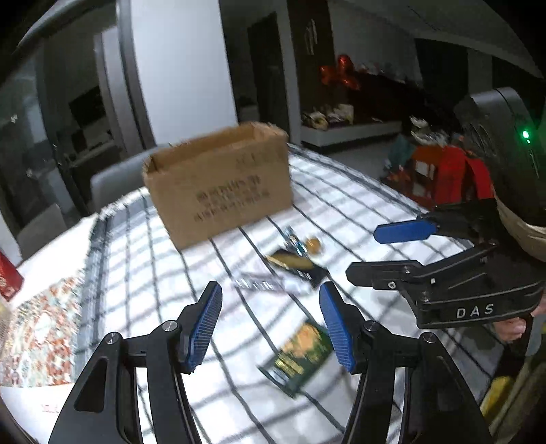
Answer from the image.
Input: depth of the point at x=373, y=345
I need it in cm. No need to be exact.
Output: 7
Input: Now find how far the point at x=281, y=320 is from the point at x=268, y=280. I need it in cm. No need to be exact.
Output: 6
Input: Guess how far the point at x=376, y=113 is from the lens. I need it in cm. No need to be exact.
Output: 259
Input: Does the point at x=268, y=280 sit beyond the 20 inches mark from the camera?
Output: No
